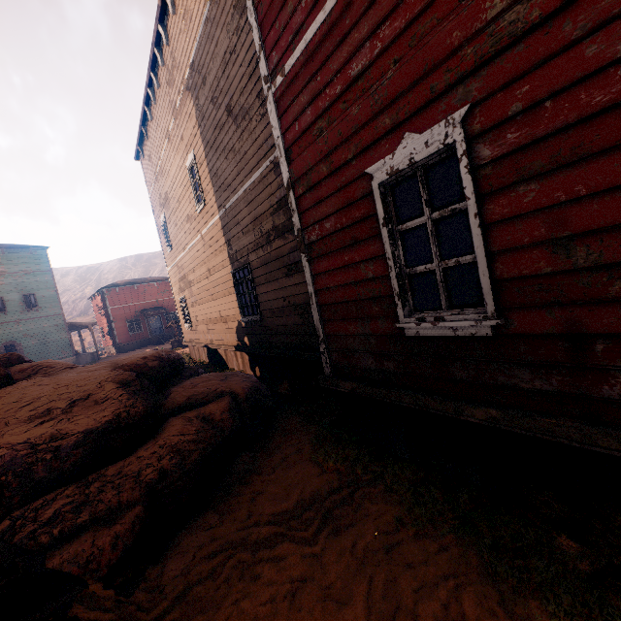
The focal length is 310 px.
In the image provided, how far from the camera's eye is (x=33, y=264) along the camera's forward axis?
88.5 ft

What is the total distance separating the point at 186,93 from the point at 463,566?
38.7ft

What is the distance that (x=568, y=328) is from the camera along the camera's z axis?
81.1 inches

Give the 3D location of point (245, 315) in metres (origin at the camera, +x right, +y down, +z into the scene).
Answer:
(-1.94, 0.16, 9.33)

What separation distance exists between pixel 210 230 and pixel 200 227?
0.98 meters

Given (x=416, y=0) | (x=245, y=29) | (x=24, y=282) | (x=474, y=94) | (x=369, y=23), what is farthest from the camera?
(x=24, y=282)

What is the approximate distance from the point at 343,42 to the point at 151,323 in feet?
149

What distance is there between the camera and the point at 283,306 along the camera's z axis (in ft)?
23.2

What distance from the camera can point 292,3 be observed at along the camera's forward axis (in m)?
3.52

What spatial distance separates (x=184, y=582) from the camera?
2.73 m

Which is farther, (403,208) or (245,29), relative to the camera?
(245,29)

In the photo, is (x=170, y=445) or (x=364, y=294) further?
(x=170, y=445)

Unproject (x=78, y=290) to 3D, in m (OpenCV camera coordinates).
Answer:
(-54.50, -4.66, 72.81)

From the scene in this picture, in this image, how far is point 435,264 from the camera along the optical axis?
2816mm

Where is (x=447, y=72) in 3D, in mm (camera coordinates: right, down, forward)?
(1034, -1794, 2338)

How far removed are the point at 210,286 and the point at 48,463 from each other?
8.45 metres

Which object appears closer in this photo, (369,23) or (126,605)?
(126,605)

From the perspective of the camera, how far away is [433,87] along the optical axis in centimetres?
245

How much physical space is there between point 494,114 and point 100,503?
483 cm

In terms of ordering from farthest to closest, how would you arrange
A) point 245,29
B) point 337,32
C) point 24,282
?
point 24,282 > point 245,29 > point 337,32

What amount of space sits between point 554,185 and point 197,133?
9.76 m

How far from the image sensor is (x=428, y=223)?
278 centimetres

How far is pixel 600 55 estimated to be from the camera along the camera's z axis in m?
1.69
